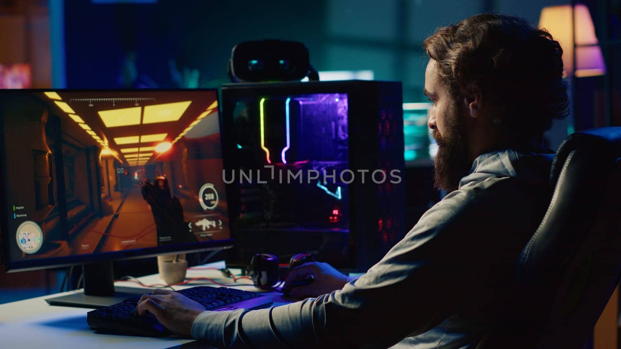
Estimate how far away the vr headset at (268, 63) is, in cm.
291.2
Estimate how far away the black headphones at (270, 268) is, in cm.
263.0
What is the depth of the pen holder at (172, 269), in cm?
268.2
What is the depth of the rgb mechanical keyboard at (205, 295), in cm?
228.5
